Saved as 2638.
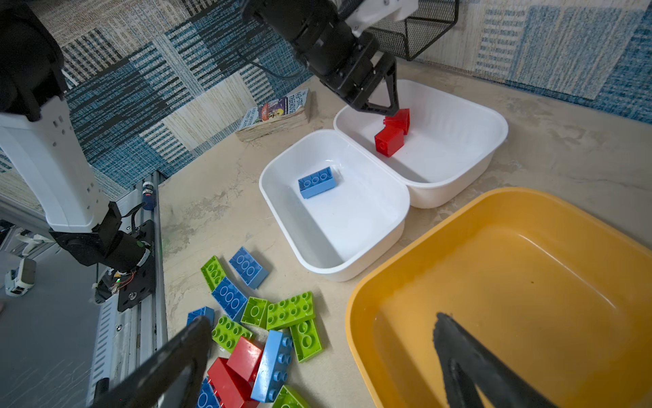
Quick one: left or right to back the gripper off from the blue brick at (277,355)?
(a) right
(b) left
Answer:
(a) right
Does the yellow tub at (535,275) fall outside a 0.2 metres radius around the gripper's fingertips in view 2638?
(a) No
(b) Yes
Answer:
(b) Yes
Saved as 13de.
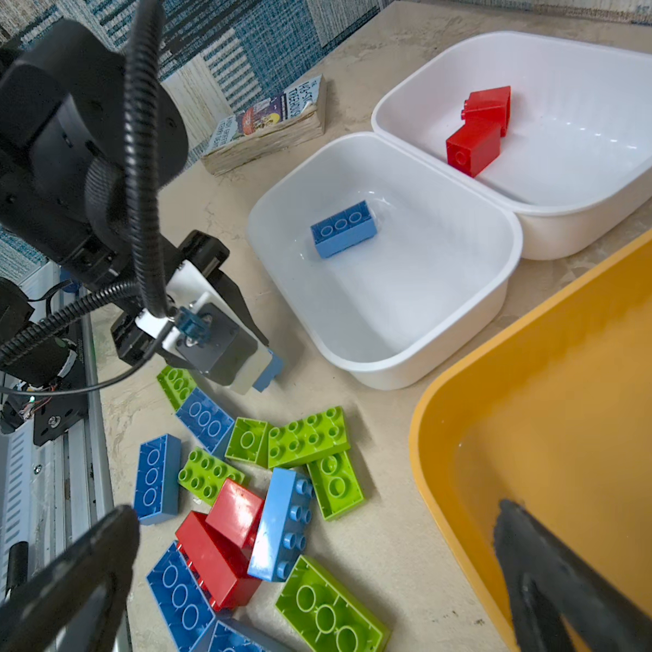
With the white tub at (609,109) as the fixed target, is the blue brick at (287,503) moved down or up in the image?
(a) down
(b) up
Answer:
(b) up
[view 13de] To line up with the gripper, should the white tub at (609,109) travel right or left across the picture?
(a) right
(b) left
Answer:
(b) left
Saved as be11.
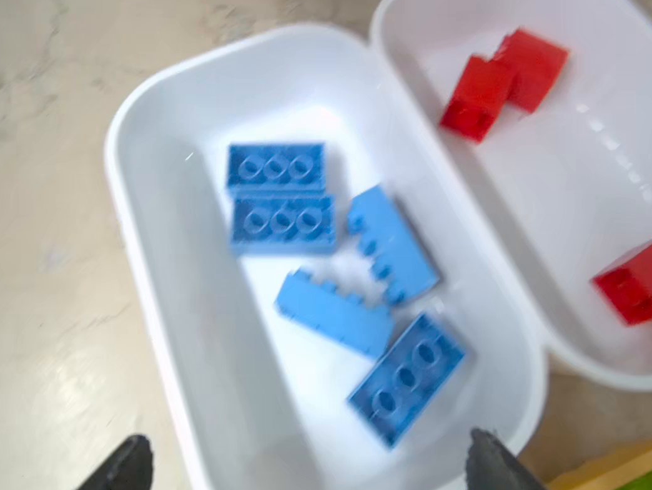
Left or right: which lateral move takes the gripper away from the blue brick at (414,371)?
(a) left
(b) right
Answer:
(a) left
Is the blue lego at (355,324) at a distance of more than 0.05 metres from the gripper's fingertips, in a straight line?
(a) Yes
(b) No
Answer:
(a) Yes
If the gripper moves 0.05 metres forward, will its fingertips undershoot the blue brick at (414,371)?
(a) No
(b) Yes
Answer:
(b) Yes
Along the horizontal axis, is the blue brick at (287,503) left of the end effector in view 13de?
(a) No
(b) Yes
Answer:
(b) Yes
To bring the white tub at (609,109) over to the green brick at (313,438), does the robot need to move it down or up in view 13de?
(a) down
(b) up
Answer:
(a) down
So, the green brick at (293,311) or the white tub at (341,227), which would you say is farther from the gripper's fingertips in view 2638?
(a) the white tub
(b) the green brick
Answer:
(a) the white tub
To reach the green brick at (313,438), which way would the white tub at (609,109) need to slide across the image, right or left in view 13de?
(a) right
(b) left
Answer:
(b) left
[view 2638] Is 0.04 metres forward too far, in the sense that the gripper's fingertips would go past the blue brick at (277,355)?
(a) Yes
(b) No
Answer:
(b) No
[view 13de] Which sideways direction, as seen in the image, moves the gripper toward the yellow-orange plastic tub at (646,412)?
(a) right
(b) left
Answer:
(a) right
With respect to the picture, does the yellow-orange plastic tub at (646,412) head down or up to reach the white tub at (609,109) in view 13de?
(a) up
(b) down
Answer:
(a) up
